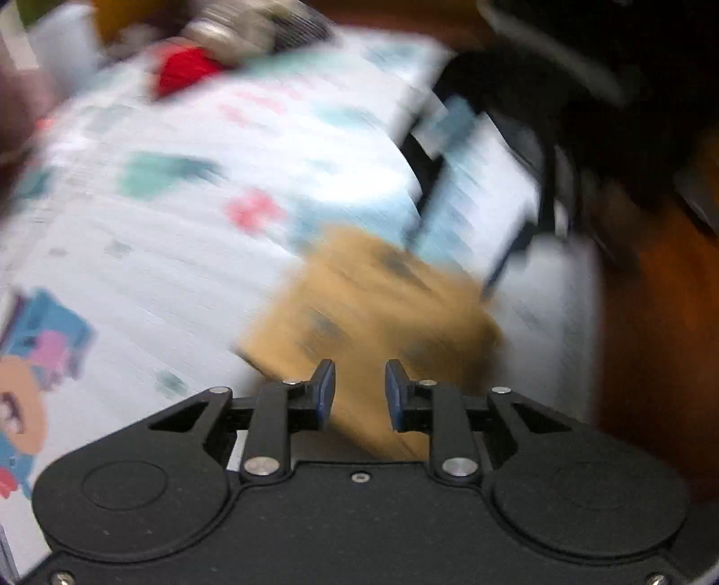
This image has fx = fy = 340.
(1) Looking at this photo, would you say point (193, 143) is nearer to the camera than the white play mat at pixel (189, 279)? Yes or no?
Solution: no
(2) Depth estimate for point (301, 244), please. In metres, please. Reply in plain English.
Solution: Around 0.320 m.
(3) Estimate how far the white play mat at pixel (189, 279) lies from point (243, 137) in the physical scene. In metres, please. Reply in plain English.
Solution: Somewhere around 0.247 m.
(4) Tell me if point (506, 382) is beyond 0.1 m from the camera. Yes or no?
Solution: yes
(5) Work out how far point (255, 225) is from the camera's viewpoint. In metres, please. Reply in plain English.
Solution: Approximately 0.334 m.
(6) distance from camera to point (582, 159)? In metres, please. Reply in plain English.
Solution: I'd estimate 0.142 m.
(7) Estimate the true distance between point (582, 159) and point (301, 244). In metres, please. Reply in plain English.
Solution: 0.253 m
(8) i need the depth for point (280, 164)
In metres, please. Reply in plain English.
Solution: 0.390 m or so.
